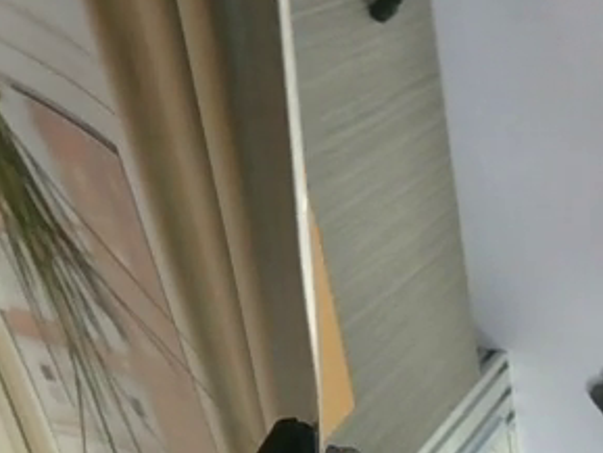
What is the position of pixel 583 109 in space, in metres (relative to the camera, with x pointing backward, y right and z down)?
(-0.782, 0.243, -0.099)

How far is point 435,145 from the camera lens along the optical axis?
788 mm

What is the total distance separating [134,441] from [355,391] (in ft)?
1.385

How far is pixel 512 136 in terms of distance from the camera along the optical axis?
82.6cm

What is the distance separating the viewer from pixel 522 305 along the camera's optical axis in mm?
890

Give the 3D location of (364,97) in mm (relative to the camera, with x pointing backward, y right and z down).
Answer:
(-694, 48, -96)

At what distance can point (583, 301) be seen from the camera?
851 mm

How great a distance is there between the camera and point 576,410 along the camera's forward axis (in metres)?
0.901

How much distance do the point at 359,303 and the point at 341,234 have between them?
0.198 ft

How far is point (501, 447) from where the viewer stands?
3.021 ft

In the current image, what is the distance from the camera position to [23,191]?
265mm

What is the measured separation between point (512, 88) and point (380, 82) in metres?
0.159

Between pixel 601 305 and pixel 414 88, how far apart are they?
0.282m

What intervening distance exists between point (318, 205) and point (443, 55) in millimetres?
236

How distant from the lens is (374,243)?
0.710m

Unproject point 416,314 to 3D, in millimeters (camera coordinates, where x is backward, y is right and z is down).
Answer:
(-769, 99, 76)

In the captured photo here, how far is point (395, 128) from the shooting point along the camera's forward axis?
2.407 ft

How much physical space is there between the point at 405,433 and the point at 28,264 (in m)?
0.544
